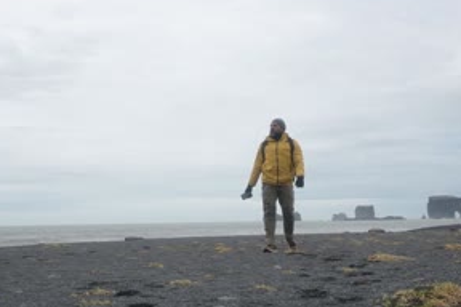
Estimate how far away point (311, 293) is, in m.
7.500
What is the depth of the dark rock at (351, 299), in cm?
692.2
